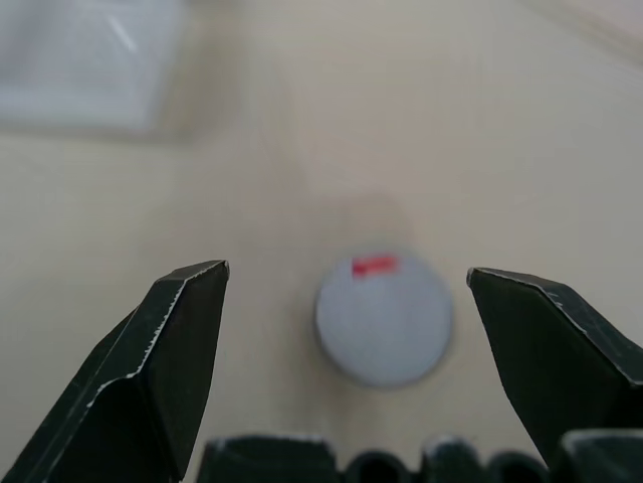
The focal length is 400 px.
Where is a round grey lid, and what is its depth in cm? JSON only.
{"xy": [384, 320], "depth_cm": 12.9}
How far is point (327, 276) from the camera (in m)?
0.14
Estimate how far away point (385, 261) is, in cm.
14.0
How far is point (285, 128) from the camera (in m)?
0.17
